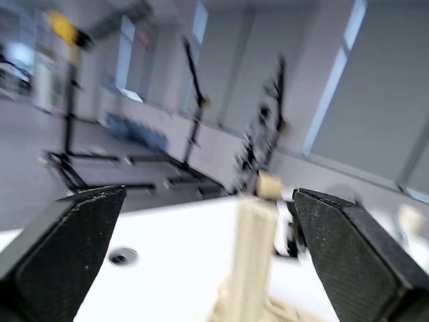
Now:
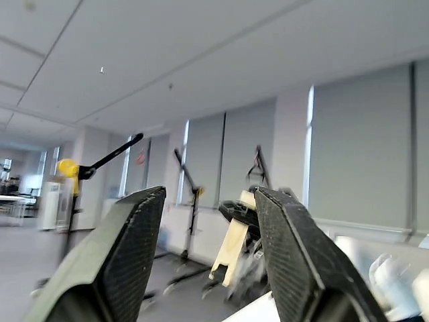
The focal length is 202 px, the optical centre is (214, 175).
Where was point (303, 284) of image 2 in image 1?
on the gripper
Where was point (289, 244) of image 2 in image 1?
on the gripper
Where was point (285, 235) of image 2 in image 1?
on the gripper
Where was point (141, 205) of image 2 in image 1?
on the gripper
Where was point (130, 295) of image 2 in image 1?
on the gripper
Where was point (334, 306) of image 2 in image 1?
on the gripper
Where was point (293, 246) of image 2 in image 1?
on the gripper
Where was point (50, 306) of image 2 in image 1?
on the gripper
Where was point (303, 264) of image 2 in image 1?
on the gripper
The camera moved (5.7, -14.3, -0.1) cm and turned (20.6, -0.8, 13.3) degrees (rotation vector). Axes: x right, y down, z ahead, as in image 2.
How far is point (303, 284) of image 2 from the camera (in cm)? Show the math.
Same point in image 1: it moves with the camera, so can't triangulate
Estimated depth ≈ 5.6 cm
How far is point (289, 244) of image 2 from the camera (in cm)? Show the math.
Same point in image 1: it moves with the camera, so can't triangulate
Estimated depth ≈ 6.4 cm
